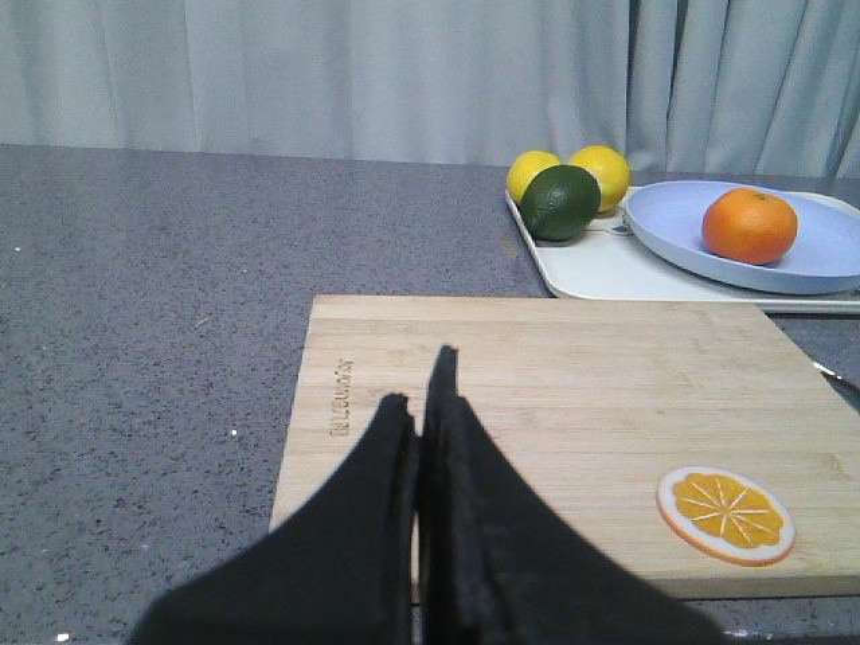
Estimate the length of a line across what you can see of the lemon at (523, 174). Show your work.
Physical size ≈ 5.5 cm
Edges: (509, 189), (547, 152)
Size in pixels = √((547 − 509)² + (189 − 152)²) = 53 px
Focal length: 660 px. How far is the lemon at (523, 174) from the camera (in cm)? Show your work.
Distance = focal length × physical size ÷ size in pixels = 660 × 5.5 ÷ 53 = 68.5 cm
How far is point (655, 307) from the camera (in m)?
0.49
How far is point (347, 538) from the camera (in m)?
0.07
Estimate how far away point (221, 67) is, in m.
0.76
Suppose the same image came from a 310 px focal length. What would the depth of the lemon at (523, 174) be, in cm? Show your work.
Distance = focal length × physical size ÷ size in pixels = 310 × 5.5 ÷ 53 = 32.2 cm
